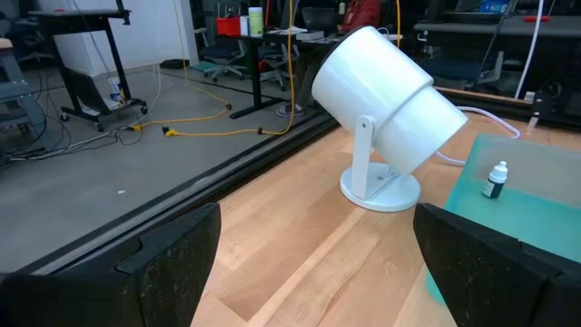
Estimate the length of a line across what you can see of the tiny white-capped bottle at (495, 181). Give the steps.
Actual size ≈ 4.9 cm
Edge pixels: (489, 196), (504, 161)
Size in pixels = √((504 − 489)² + (196 − 161)²) = 38 px
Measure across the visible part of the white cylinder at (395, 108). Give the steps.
Actual size ≈ 14.8 cm
Edge pixels: (330, 52), (439, 146)
Size in pixels = √((439 − 330)² + (146 − 52)²) = 144 px
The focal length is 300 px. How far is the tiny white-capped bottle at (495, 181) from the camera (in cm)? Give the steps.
Depth = focal length × actual size / size in pixels = 300 × 4.9 / 38 = 38.7 cm
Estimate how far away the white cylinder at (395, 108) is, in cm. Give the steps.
Depth = focal length × actual size / size in pixels = 300 × 14.8 / 144 = 30.8 cm
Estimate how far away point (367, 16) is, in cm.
195.8
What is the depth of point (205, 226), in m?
0.092
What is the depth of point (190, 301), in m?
0.083
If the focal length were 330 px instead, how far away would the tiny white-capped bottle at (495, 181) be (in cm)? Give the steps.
Depth = focal length × actual size / size in pixels = 330 × 4.9 / 38 = 42.6 cm
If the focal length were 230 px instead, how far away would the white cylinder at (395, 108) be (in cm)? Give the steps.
Depth = focal length × actual size / size in pixels = 230 × 14.8 / 144 = 23.6 cm
